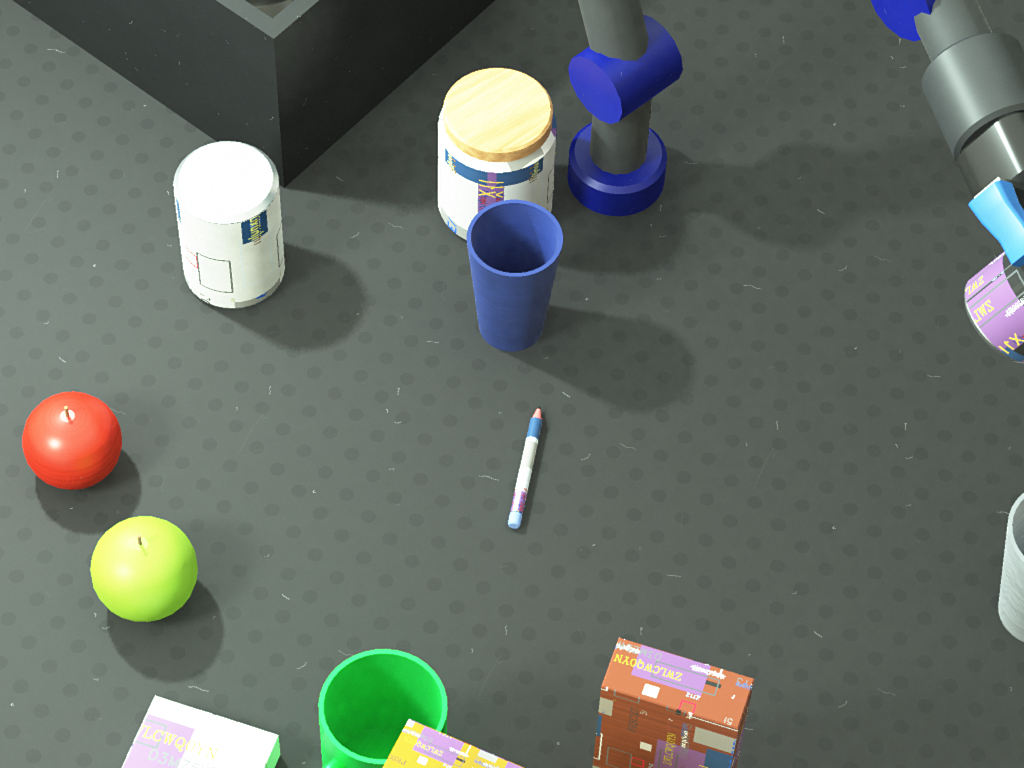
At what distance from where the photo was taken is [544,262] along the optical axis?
6.574ft

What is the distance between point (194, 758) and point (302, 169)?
51.0cm

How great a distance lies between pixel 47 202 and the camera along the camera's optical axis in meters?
2.098

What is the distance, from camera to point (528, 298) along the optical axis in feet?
6.459

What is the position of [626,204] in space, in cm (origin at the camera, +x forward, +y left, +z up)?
(208.8, -8.5, 13.4)

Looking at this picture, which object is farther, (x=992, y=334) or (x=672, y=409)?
(x=672, y=409)

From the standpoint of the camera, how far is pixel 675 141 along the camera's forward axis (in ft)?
7.038

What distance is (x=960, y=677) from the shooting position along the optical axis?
6.203 feet

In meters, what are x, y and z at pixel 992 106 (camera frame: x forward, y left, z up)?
(1.758, -0.302, 0.174)

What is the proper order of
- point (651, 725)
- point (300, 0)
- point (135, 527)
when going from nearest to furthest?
point (651, 725) < point (135, 527) < point (300, 0)

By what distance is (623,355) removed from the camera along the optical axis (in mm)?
2032

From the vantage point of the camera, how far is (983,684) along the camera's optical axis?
6.194ft

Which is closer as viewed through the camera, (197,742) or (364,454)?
(197,742)

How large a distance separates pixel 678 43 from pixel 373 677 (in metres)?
0.648

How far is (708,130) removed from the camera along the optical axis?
2.152 m

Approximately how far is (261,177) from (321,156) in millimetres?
158

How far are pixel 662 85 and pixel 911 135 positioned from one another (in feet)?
0.812
